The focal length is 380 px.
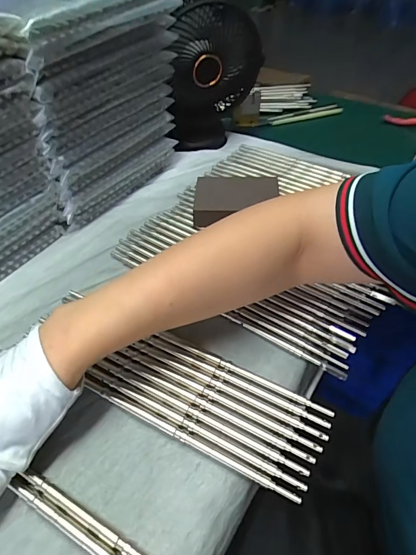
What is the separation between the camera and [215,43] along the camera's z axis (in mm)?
509

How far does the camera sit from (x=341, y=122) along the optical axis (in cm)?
63.3

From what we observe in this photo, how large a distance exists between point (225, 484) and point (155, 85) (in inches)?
16.52

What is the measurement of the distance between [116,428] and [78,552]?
0.080 metres

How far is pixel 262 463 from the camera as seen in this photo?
10.67 inches

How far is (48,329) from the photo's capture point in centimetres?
25.5

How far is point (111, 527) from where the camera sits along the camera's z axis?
0.807 ft

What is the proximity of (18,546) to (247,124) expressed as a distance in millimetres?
603

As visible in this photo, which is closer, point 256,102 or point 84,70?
point 84,70

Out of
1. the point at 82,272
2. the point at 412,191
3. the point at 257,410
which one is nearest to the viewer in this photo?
the point at 412,191

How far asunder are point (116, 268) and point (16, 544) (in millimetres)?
253

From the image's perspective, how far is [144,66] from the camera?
41.7cm

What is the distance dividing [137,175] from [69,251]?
14.4cm

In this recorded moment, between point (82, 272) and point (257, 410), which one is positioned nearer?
point (257, 410)

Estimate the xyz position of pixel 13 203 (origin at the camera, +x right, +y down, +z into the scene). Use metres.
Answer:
(-0.199, -0.076, 0.371)

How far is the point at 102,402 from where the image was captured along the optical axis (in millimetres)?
303

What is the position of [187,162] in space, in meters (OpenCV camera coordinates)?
(-0.031, -0.164, 0.541)

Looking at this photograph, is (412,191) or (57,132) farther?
(57,132)

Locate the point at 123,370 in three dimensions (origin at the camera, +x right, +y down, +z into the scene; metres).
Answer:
(-0.072, 0.079, 0.318)

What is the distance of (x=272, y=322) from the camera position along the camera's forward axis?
35.5cm

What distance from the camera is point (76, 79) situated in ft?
1.167

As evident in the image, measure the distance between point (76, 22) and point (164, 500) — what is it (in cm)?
39.1

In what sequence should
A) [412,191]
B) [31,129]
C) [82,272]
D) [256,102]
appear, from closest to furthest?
[412,191] < [31,129] < [82,272] < [256,102]
